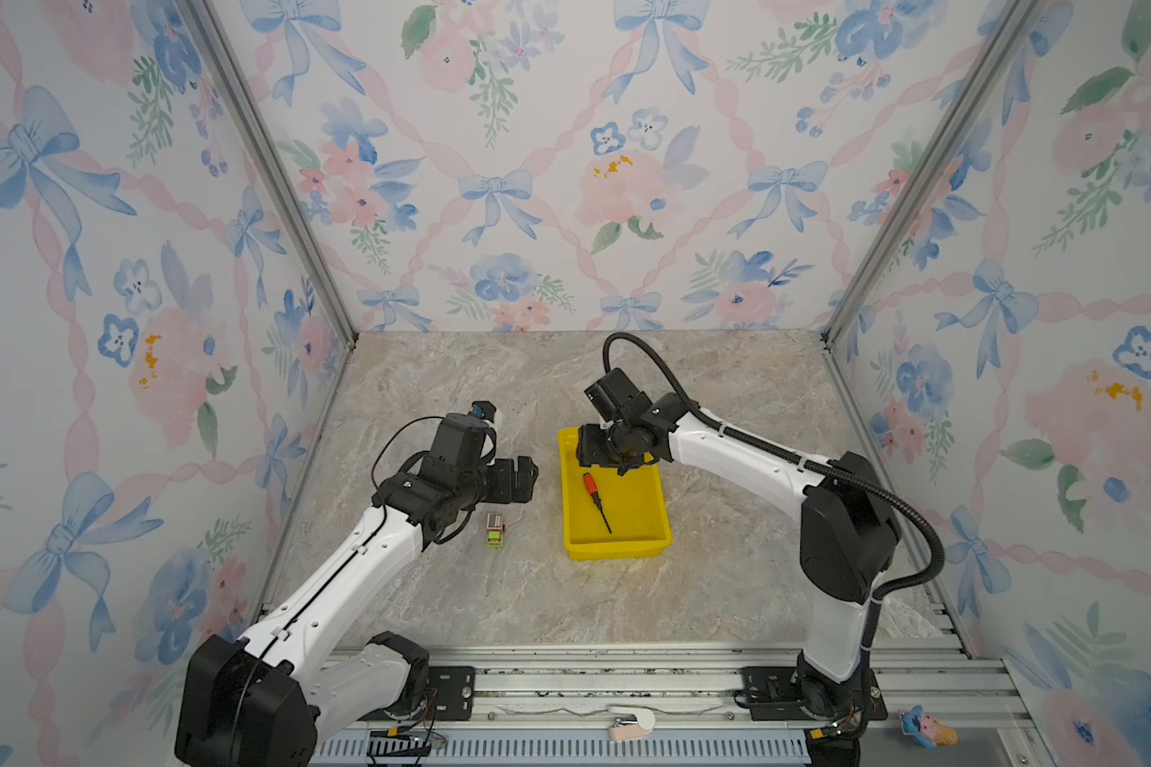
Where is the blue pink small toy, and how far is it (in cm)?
(915, 722), 70.7 cm
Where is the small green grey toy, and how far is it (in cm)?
(496, 525), 88.9 cm
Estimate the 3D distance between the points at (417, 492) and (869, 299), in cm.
105.8
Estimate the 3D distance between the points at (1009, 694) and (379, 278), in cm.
135.8
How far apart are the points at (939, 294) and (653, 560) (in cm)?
70.6
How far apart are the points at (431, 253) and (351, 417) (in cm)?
38.9
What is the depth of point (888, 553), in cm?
52.8
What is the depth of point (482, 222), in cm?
103.0
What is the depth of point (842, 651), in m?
0.60
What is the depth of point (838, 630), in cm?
58.0
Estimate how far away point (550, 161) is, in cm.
93.7
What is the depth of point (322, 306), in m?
1.15
